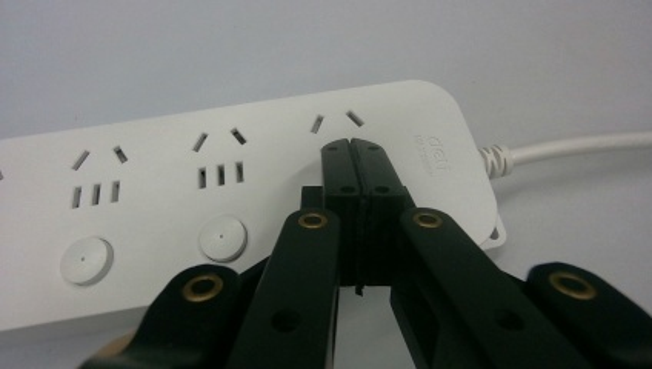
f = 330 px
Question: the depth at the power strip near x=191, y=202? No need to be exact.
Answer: The depth is 11 cm.

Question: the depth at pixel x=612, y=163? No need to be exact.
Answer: The depth is 15 cm.

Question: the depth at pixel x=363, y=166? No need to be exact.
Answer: The depth is 9 cm.

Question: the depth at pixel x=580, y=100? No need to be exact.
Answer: The depth is 16 cm.

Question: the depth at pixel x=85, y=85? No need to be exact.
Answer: The depth is 18 cm.

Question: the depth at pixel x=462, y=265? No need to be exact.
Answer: The depth is 6 cm.

